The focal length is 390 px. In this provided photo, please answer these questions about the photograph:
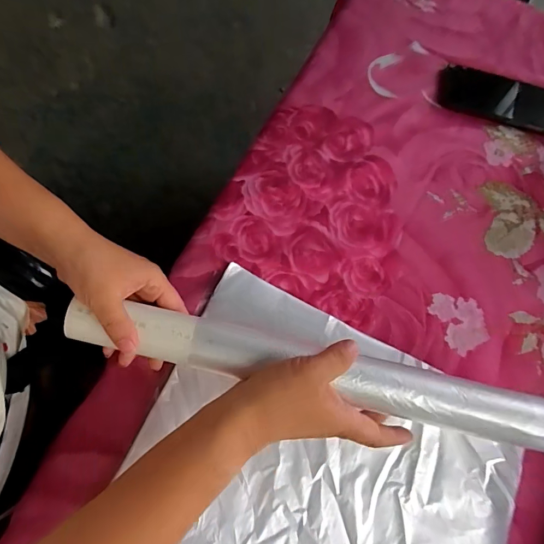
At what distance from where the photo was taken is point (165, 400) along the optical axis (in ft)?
1.117

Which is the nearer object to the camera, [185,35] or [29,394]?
[29,394]

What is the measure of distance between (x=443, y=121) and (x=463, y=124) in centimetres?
2.5

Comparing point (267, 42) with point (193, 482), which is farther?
point (267, 42)

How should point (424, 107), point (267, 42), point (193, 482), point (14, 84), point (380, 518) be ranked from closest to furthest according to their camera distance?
point (193, 482) < point (380, 518) < point (424, 107) < point (14, 84) < point (267, 42)

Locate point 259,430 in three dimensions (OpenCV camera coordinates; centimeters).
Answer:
(-1.0, 10.2, 26.0)

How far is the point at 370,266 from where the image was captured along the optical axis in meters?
0.425

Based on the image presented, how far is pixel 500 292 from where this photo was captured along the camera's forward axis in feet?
1.439

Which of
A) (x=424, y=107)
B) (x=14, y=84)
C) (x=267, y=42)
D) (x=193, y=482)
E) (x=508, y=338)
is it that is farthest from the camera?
(x=267, y=42)

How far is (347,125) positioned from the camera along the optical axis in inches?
18.92

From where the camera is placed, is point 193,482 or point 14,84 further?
point 14,84

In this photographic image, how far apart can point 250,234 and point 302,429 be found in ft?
0.681

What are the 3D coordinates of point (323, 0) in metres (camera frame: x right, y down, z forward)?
(0.193, -1.069, 1.475)

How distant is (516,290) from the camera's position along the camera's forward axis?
1.450 feet

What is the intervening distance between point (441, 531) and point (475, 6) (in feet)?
2.241

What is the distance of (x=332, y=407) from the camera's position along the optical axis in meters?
0.282

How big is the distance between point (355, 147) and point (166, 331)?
1.058ft

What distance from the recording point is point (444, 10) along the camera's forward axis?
57.7 centimetres

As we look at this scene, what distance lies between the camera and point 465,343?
0.415m

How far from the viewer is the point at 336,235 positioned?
430 millimetres

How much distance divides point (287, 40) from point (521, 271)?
1323mm

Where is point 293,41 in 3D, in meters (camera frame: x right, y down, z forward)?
(0.074, -0.871, 1.408)

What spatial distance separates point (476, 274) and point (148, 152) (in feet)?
3.176
